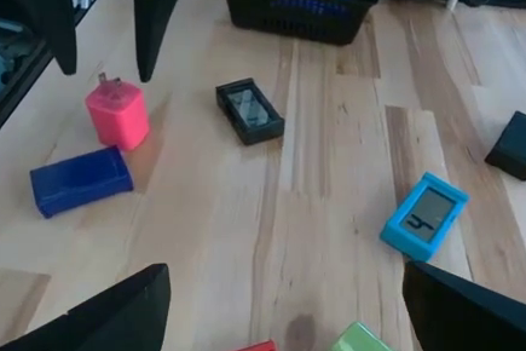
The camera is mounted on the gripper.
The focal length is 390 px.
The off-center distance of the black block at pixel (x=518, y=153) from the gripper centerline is 7.6 inches to the right.
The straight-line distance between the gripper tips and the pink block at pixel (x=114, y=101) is 9.1 inches.
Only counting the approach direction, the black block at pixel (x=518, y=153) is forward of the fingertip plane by 8.1 inches.
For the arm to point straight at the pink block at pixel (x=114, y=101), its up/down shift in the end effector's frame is 1.1 inches up.
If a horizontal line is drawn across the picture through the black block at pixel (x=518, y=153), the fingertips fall below it.
